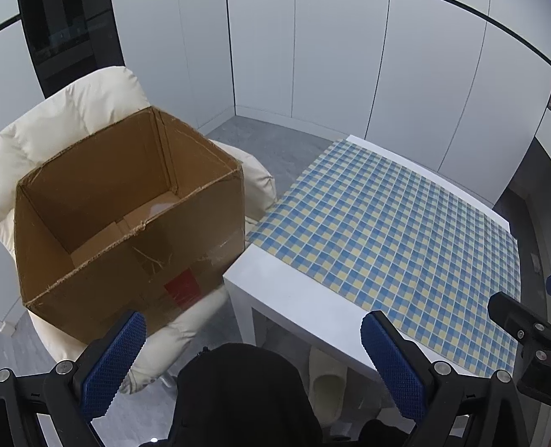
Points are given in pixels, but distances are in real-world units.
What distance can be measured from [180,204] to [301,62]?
1.347m

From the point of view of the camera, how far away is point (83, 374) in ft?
0.176

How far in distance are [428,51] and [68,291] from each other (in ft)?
4.771

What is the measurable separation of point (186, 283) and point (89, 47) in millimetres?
3050

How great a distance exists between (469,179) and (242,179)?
146.0cm

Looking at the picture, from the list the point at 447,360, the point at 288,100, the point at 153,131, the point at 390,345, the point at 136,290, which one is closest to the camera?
the point at 390,345

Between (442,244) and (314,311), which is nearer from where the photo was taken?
(314,311)

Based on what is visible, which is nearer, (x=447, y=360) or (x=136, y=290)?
(x=136, y=290)

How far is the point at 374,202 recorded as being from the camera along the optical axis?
0.513 m

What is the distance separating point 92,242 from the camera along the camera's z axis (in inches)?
17.67

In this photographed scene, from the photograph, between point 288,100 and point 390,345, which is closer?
point 390,345

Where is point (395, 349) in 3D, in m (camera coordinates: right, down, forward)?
(0.045, 0.044, 0.078)

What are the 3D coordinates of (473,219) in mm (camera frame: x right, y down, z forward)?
(499, -20, 505)

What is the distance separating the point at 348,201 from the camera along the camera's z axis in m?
0.511

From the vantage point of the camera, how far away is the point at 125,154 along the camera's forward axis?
0.423 metres

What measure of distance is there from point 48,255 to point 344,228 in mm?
524

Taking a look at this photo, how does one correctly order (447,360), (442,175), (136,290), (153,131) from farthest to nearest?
(442,175) > (153,131) > (447,360) > (136,290)

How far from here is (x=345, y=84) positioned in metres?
1.212

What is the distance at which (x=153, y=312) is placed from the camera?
1.063 ft

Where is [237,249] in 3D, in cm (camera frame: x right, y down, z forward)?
(-6.1, 4.1, 40.5)

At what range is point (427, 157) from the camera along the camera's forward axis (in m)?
1.246

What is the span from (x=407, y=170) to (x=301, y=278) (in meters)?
0.434

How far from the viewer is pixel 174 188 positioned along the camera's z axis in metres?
0.552
